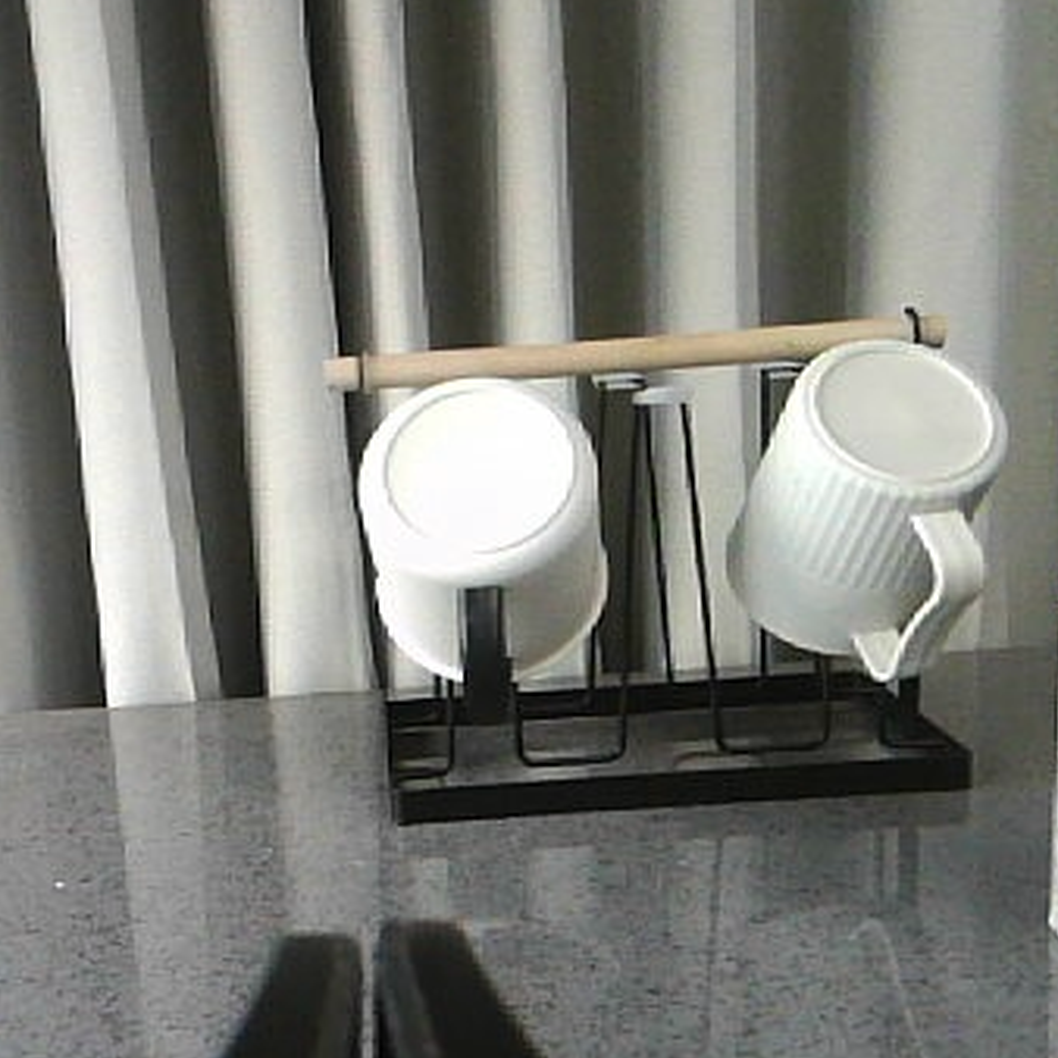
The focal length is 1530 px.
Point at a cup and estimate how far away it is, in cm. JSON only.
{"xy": [852, 539], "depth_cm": 54.7}
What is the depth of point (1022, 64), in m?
0.71
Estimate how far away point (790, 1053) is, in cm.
41.7
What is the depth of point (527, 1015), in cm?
44.7
